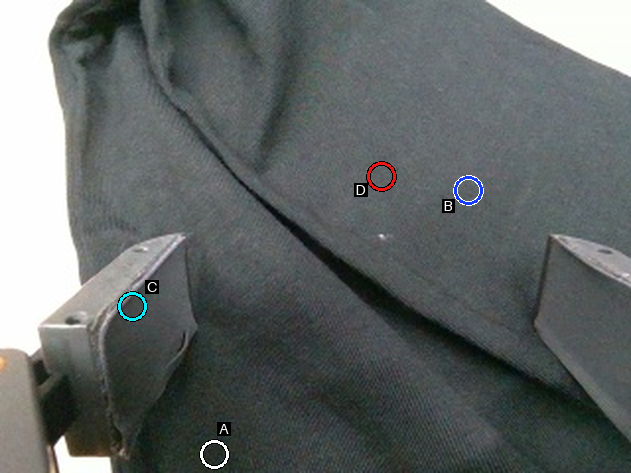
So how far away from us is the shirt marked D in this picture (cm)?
Around 11.6 cm

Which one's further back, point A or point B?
Point B

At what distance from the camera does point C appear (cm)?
Around 6.9 cm

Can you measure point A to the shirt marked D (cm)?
Around 7.7 cm

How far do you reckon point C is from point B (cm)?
Around 8.5 cm

